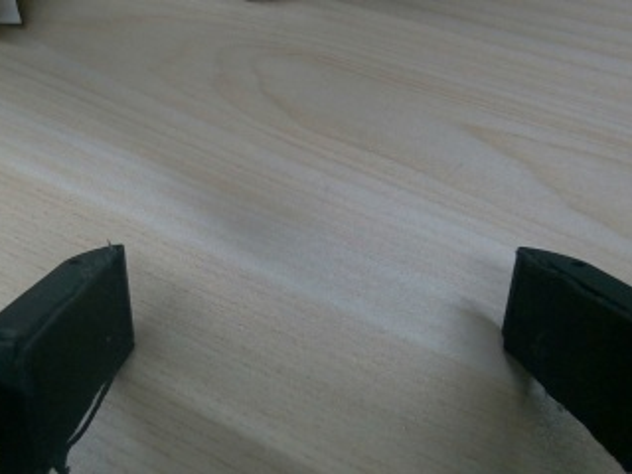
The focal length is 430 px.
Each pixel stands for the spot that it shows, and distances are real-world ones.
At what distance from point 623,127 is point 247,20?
0.126 m

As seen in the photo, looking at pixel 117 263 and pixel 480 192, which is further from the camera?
pixel 480 192

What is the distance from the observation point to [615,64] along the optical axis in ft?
0.499

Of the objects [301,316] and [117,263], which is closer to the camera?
[117,263]

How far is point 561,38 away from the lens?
0.157 meters

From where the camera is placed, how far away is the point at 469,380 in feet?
0.322

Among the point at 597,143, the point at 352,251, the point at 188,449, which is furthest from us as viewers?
the point at 597,143

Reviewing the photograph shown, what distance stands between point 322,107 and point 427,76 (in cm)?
3.8

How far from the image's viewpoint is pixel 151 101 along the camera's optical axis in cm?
13.1

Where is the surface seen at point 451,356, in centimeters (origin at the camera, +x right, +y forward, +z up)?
(3.0, 10.0, -2.7)

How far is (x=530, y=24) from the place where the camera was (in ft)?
0.525

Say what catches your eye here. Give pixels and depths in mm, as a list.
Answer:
- bare wooden table (305,149): 126 mm

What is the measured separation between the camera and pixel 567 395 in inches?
2.98

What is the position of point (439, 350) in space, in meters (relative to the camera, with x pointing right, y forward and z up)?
(0.028, 0.101, -0.026)

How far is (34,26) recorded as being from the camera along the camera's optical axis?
14.5cm

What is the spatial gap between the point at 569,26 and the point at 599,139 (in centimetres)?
5.2

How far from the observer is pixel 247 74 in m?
0.140
